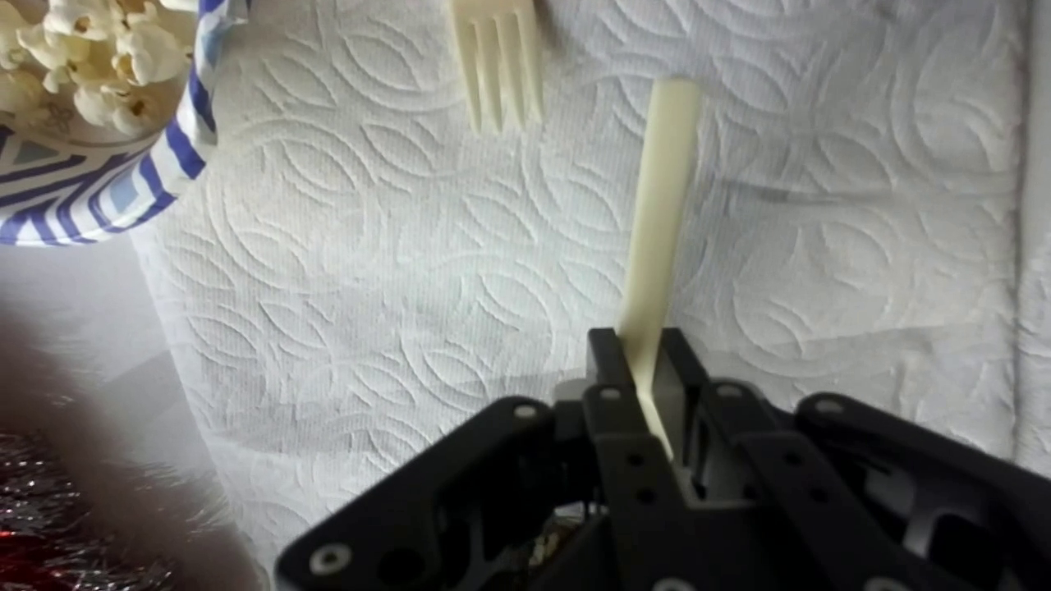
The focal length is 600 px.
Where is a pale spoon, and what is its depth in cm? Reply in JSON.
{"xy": [659, 197], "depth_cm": 14.6}
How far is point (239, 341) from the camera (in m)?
0.216
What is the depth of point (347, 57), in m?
0.183
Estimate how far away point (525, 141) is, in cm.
18.4
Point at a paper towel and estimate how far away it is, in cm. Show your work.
Pixel: (394, 296)
Edge pixels: (152, 294), (1016, 215)
Apparent span = √((1016 − 152)² + (294 − 215)²) = 868 px
True span ≈ 27.8 cm
Distance = focal length × true span / apparent span = 600 × 27.8 / 868 = 19.2 cm
